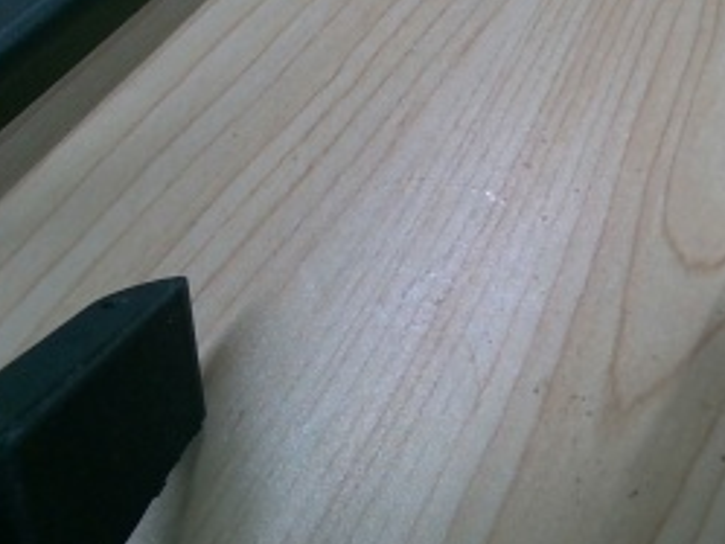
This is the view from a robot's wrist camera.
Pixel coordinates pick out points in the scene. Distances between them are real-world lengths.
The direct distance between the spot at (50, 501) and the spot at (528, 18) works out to 0.140 metres.
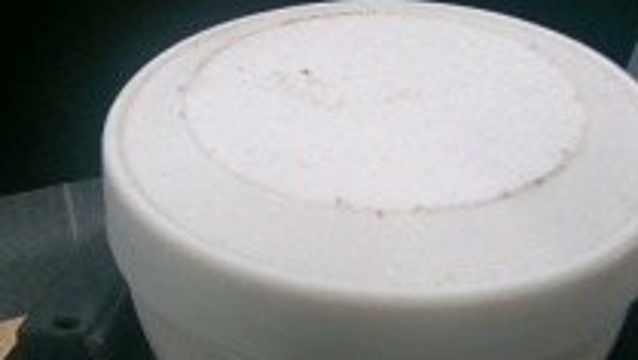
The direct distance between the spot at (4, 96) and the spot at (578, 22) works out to 1.276 metres.
